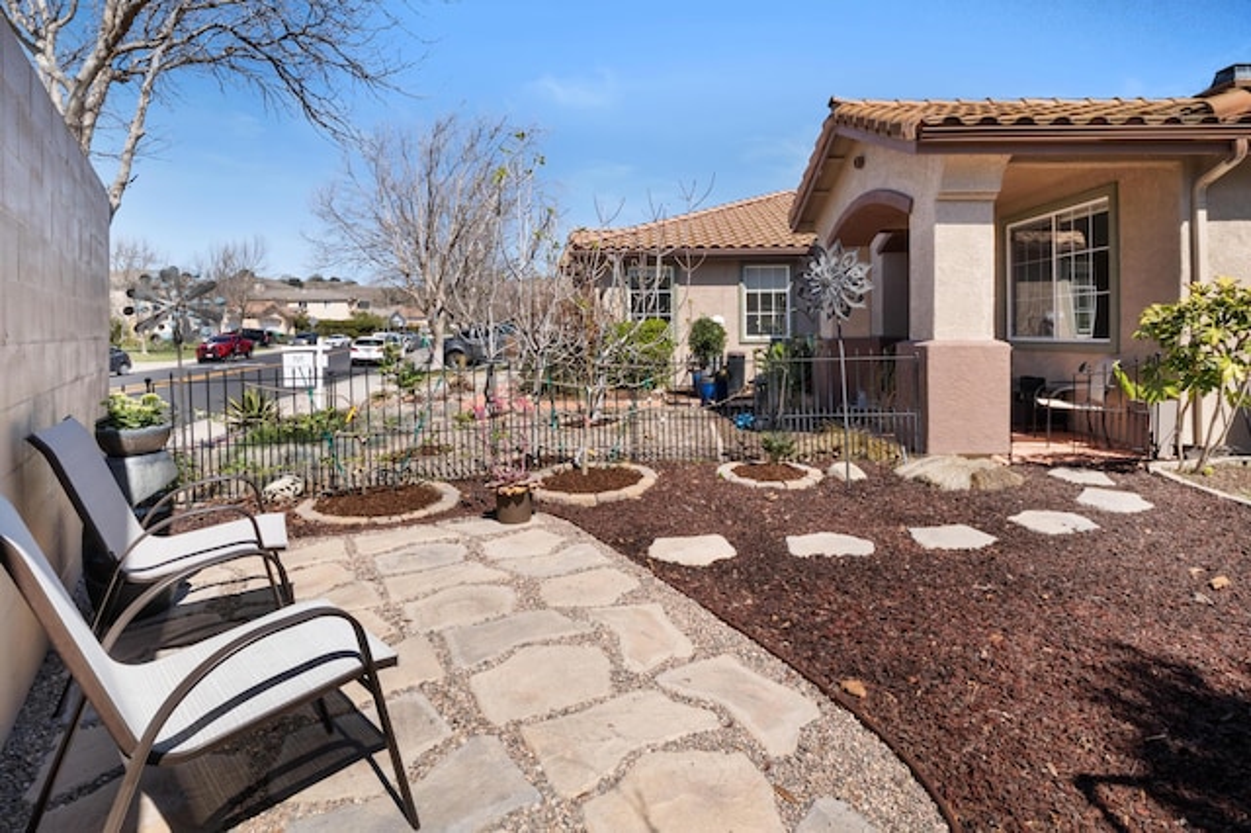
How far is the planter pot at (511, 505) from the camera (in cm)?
552.0
